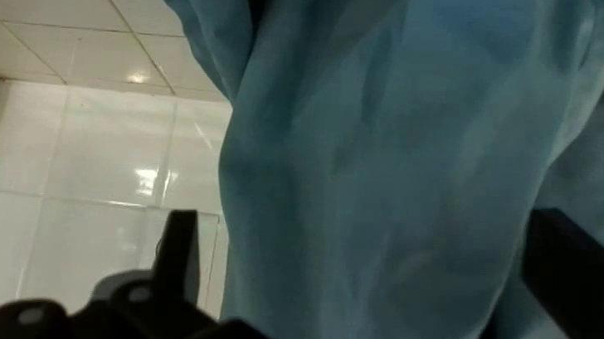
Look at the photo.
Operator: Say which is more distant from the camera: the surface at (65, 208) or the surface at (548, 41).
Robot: The surface at (65, 208).
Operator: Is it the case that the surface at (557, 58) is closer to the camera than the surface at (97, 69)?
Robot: Yep.
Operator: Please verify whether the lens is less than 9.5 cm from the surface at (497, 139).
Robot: Nope.
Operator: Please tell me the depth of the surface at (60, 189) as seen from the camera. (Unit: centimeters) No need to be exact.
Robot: Around 57 cm.
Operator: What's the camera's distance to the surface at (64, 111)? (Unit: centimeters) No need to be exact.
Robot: Around 59 cm.
